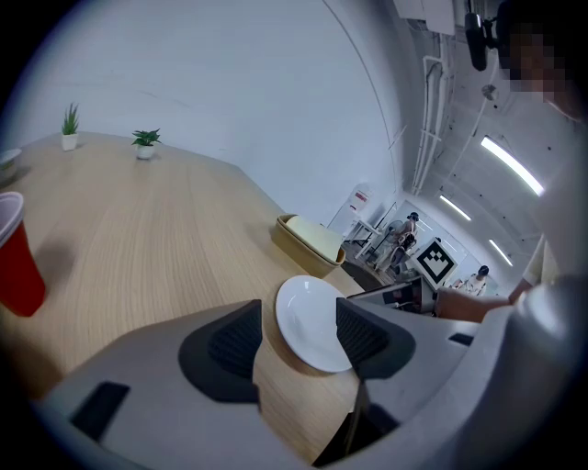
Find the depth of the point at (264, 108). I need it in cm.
67.1 cm
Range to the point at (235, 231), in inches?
10.2 in
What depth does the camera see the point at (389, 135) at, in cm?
165.0 cm
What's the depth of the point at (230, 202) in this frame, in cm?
34.9 cm
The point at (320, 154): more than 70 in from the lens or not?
No
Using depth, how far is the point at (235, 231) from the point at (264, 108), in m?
0.874 m
